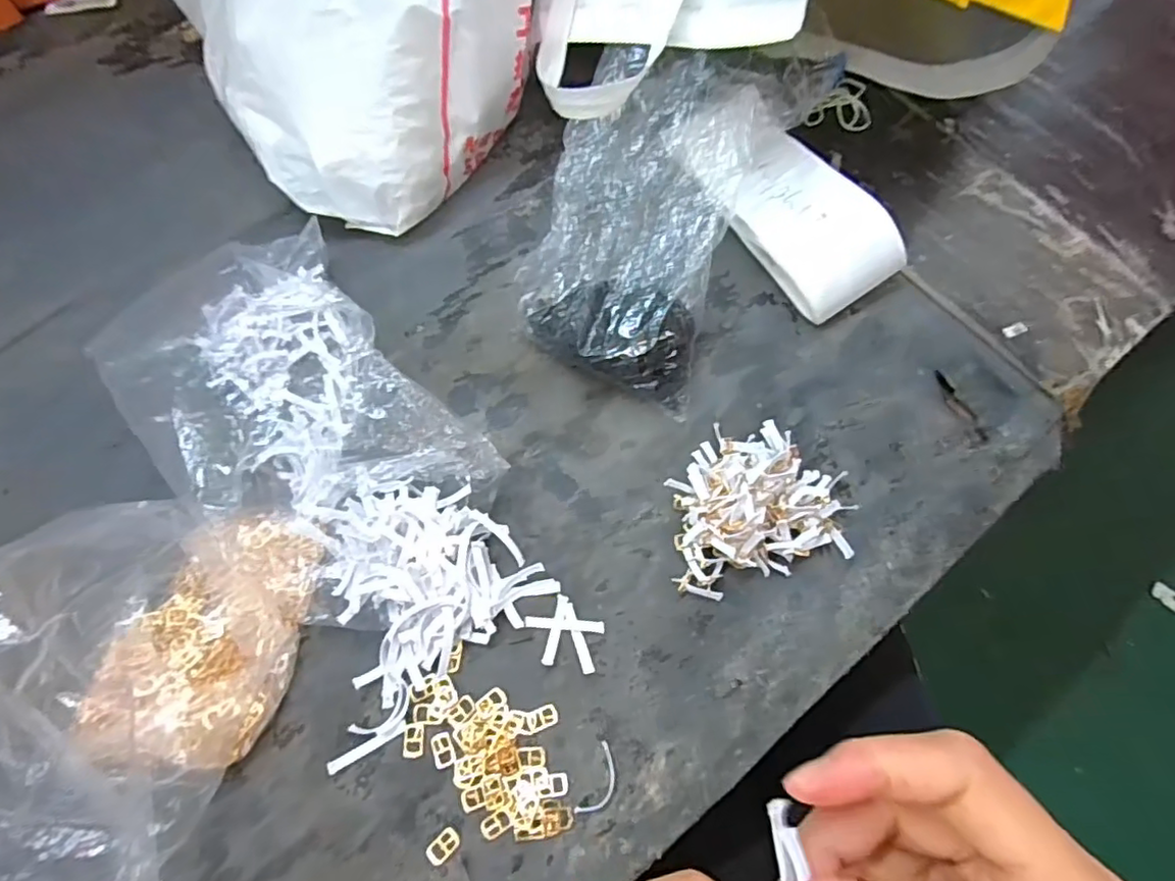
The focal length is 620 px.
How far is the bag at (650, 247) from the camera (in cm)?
44.9
